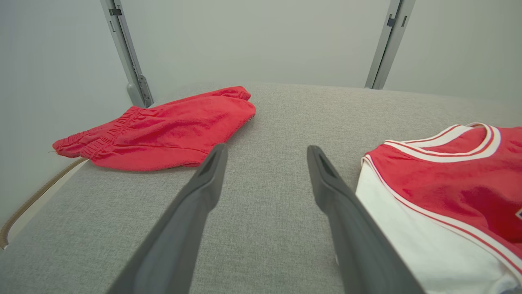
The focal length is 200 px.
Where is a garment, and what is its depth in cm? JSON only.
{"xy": [160, 137], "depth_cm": 26.2}
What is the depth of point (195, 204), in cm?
7.3
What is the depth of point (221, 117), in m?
0.27
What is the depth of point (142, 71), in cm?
86.8
